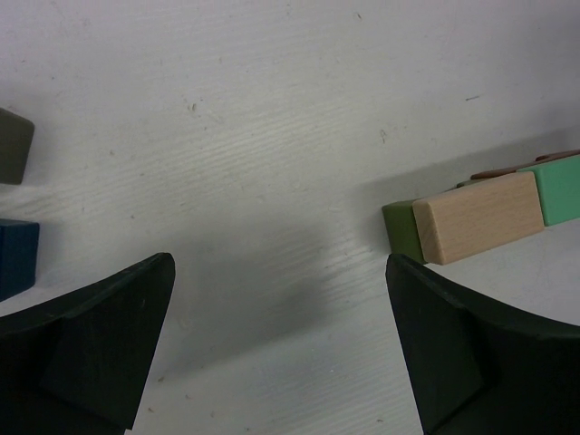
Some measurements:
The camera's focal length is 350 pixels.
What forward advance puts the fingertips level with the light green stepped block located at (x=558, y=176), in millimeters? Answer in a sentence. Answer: In the pointing direction, the distance still to close between the jaws and the light green stepped block located at (x=558, y=176) is 50 mm.
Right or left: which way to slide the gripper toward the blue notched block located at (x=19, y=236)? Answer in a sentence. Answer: In the photo, the blue notched block located at (x=19, y=236) is found to the left of the gripper.
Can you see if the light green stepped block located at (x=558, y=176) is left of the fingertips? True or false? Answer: False
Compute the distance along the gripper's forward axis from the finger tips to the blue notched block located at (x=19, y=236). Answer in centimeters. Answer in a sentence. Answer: The blue notched block located at (x=19, y=236) lies ahead of the gripper tips, along the gripper axis, by 1.1 cm.
